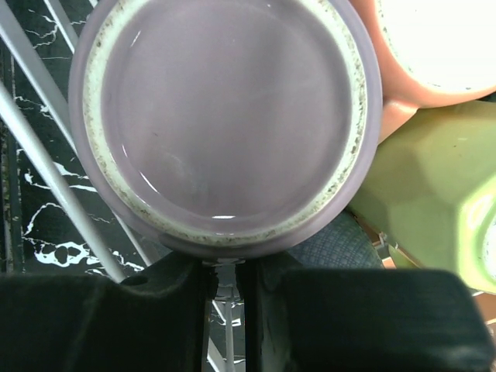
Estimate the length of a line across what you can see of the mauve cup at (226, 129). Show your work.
Real size ≈ 7.8 cm
Edges: (72, 129), (379, 129)
Size in pixels = 379 − 72 = 307 px
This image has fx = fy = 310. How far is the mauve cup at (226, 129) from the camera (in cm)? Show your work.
Distance from the camera = focal length × real size ÷ size in pixels = 310 × 7.8 ÷ 307 = 7.9 cm
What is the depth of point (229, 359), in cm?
19.5
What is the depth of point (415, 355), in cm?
2.8
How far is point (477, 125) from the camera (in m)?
0.109
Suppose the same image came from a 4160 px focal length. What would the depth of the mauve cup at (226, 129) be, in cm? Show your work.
Distance from the camera = focal length × real size ÷ size in pixels = 4160 × 7.8 ÷ 307 = 105.7 cm
